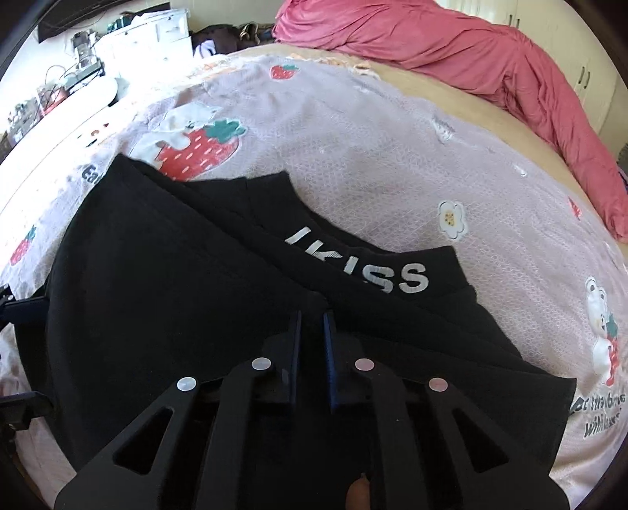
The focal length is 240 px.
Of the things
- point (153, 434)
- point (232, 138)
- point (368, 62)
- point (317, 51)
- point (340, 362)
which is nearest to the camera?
point (153, 434)

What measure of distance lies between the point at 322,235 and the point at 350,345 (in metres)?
0.083

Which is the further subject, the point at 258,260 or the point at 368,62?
the point at 368,62

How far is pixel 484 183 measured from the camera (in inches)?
8.10

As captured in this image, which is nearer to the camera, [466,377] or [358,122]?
[466,377]

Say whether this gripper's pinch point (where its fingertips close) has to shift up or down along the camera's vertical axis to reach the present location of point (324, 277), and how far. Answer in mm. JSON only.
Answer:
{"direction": "up", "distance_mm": 26}

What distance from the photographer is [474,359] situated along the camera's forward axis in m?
0.106

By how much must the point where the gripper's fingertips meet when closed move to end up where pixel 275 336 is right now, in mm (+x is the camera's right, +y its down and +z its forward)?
(-15, -6, -40)

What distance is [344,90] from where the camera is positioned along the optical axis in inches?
11.73

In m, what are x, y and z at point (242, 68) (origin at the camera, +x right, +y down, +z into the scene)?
(-0.141, -0.382, 0.360)

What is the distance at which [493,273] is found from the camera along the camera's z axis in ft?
0.475

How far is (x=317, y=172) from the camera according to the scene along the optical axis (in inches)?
7.57

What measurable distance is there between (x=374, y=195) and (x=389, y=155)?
64 mm

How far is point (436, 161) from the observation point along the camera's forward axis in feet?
0.701

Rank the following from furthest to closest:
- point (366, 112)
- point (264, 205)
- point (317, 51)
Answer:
point (317, 51) > point (366, 112) > point (264, 205)

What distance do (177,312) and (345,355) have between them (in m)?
0.089

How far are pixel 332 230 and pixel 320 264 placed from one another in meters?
0.039

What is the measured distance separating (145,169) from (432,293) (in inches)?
9.50

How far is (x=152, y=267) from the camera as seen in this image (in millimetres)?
122

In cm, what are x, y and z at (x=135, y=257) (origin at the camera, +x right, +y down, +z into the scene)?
(-11.3, 0.0, 12.4)

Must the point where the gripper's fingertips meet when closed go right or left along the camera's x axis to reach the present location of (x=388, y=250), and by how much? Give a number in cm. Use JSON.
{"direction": "right", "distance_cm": 4.8}

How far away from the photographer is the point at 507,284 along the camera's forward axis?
140mm

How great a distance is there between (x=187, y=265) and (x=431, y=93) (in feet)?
2.007

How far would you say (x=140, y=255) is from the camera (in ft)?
0.410

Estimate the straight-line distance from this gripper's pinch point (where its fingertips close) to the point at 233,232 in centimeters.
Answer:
7.2

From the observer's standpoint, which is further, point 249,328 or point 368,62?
point 368,62

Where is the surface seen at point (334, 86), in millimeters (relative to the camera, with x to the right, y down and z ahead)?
(35, -269, 307)
